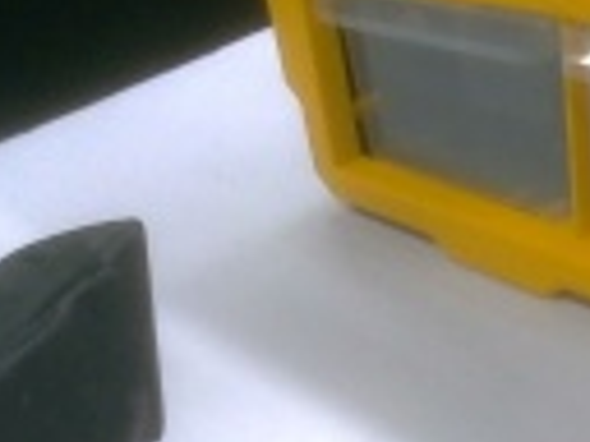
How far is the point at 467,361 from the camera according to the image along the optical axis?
33.7 cm

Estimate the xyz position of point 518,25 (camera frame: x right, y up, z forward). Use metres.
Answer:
(0.072, 0.063, 0.313)

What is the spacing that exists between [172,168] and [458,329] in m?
0.20

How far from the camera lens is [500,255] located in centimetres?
36.2

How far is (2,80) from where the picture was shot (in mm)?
575

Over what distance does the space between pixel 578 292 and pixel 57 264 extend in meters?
0.29

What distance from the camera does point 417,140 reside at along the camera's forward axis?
39.9cm

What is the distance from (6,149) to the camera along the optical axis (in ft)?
1.84

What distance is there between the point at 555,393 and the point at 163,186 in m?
0.24

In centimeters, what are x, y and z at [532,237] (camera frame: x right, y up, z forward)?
(8.5, -0.6, 35.0)

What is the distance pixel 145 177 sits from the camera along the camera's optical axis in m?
0.50

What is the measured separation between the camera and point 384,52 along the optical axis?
15.35 inches

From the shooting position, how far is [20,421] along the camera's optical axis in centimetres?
7.5

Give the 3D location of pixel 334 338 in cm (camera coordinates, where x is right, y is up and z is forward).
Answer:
(1.5, -4.2, 36.3)

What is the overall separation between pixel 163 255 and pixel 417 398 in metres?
0.15

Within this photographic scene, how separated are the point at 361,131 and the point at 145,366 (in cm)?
33.8

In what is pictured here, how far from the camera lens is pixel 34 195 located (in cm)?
50.8
